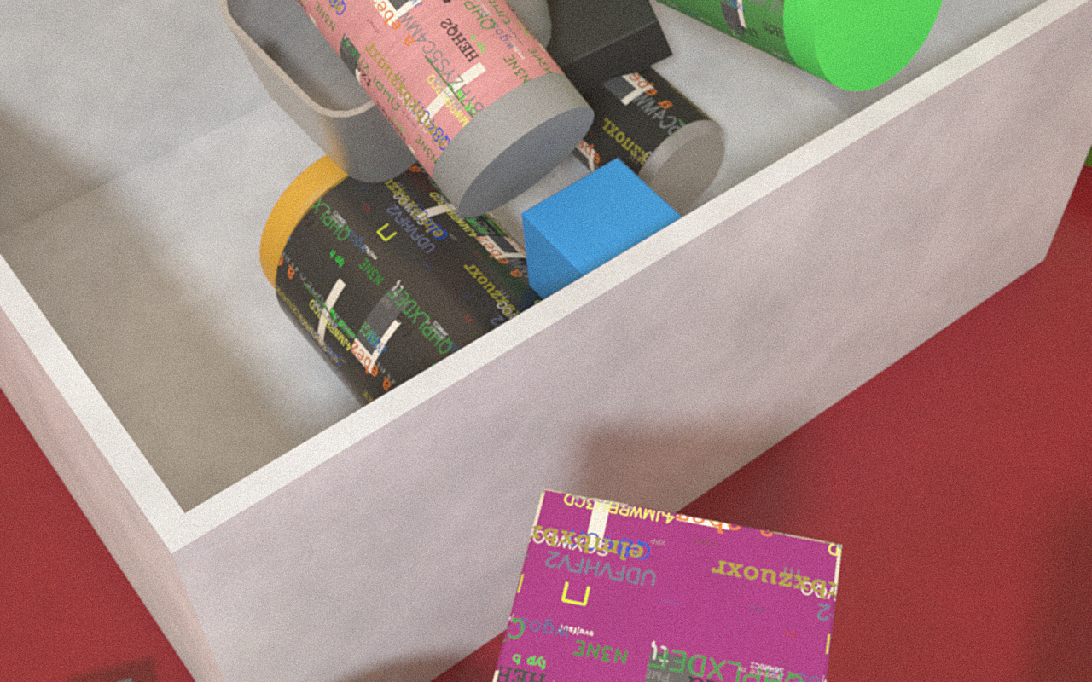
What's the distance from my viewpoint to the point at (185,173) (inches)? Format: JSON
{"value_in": 27.4}
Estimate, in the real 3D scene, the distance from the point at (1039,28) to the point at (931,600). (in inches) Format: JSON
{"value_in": 8.4}
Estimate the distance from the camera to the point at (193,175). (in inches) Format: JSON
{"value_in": 27.4}
